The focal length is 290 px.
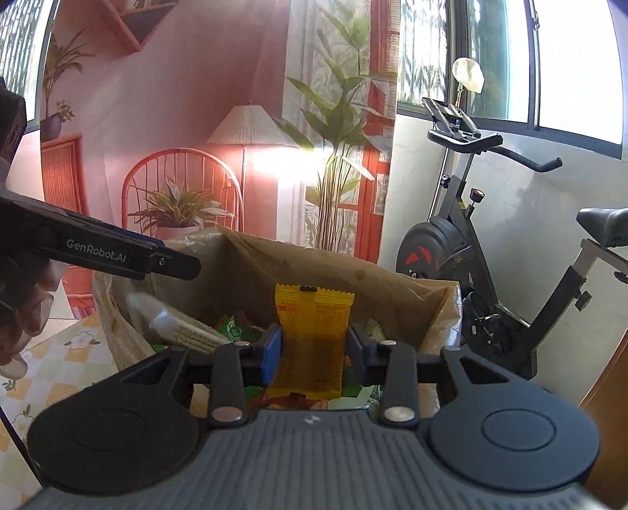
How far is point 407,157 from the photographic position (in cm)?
129.9

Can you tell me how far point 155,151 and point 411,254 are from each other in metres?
1.11

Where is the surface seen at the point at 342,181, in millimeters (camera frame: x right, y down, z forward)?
(101, -255, 952)

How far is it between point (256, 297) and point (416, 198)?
1.24 metres

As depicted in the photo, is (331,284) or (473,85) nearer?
(331,284)

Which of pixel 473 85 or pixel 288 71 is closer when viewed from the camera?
pixel 288 71

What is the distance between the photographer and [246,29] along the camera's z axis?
2.163ft

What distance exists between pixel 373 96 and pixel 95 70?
91.8 cm

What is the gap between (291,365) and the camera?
0.438ft

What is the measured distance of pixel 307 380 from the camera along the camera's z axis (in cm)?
13.3

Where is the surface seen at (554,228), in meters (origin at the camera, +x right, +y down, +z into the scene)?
(0.890, -0.109, 0.798)

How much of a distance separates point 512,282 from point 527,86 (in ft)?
3.03

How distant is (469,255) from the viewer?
3.060ft

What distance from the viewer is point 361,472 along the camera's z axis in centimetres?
4.0

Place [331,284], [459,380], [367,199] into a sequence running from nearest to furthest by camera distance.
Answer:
[459,380] → [331,284] → [367,199]

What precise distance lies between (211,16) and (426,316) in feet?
3.10

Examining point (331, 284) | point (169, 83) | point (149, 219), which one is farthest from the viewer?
point (149, 219)

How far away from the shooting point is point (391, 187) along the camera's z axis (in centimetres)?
132.8

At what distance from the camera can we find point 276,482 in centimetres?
3.8

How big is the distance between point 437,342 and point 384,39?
1.00 meters

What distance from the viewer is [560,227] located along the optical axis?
2.528 ft

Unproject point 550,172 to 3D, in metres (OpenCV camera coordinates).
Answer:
(0.889, -0.320, 0.787)

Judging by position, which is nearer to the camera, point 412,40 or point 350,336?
point 350,336
